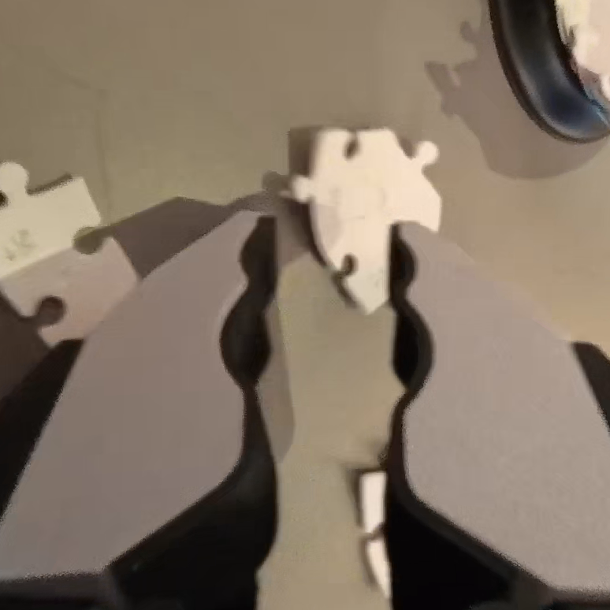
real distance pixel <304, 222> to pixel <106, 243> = 4.7 centimeters
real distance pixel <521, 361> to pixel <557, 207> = 13.1 centimeters
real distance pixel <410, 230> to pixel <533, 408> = 4.7 centimeters
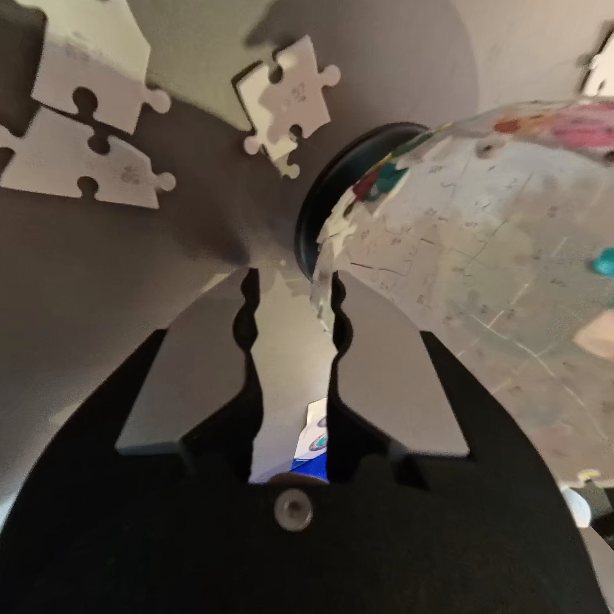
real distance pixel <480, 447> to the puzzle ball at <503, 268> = 3.7 centimeters
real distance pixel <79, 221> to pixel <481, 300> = 12.3 centimeters
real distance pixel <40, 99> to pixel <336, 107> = 9.0 centimeters
